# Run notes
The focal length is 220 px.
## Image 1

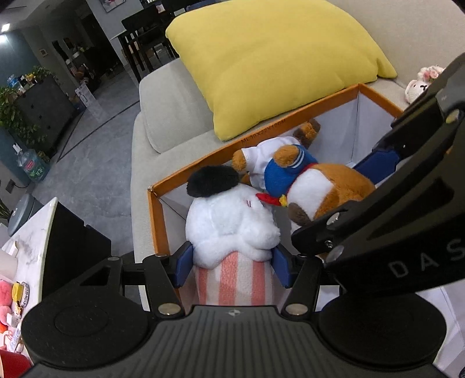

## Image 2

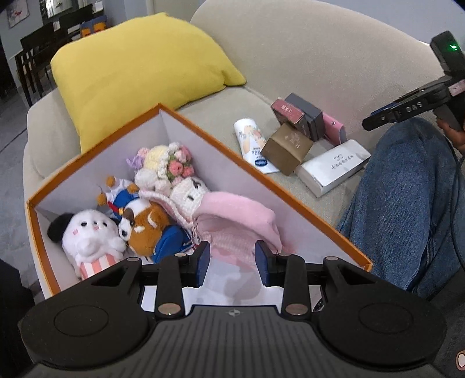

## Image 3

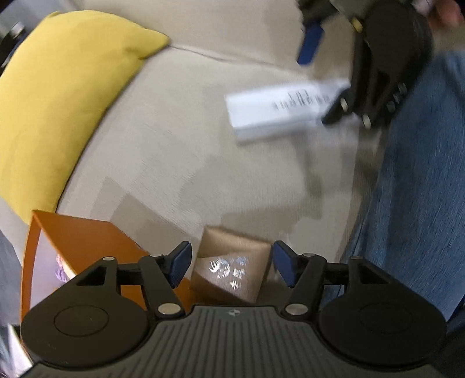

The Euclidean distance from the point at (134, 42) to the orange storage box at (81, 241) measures 0.307 m.
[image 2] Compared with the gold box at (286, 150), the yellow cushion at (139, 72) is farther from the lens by 0.057 m.
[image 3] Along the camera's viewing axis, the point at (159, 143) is 0.245 m out.
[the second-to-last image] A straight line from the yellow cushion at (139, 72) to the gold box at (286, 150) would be 0.307 m long.
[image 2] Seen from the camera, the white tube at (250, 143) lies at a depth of 0.323 m.
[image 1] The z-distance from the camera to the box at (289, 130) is 0.176 m.
